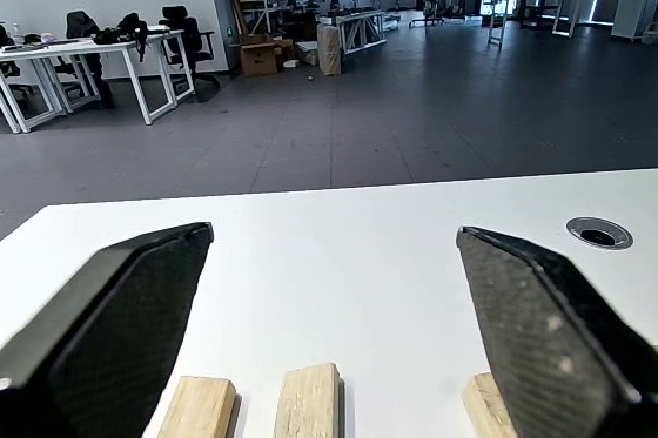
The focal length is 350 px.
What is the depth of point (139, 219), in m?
0.456
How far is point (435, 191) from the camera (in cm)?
47.0
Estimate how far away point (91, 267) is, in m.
0.064
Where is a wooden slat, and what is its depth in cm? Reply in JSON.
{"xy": [304, 437], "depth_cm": 20.5}
